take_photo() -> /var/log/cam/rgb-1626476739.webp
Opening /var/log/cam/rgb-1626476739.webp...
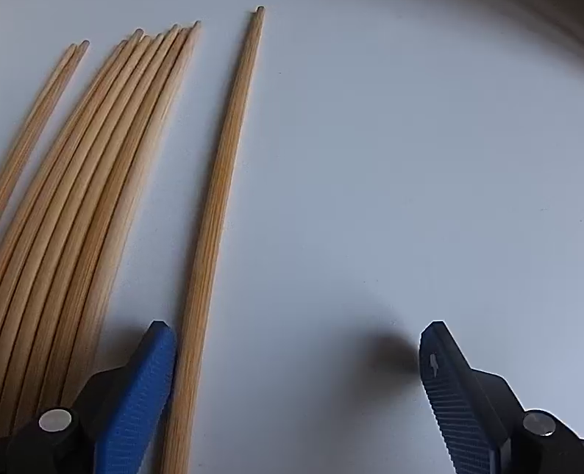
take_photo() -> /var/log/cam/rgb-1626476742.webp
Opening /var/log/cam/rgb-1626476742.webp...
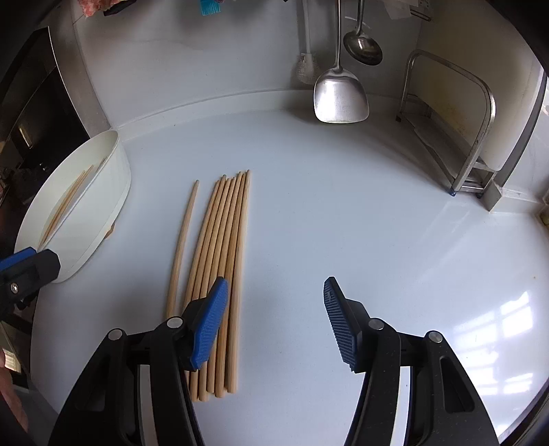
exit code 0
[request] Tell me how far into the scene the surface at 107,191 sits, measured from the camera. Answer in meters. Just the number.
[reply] 0.196
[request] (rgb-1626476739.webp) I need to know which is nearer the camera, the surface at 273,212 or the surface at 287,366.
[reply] surface at 287,366
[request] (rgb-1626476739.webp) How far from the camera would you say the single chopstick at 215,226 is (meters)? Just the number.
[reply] 0.145
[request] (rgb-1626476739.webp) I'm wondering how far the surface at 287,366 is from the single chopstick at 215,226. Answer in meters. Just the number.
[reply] 0.051
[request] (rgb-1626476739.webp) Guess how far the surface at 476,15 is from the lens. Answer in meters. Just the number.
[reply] 0.234
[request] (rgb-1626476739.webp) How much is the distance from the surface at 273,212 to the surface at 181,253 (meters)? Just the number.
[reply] 0.033
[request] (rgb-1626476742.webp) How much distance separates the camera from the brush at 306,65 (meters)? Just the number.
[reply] 0.278
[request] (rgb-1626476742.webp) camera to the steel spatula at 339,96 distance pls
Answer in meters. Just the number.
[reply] 0.267
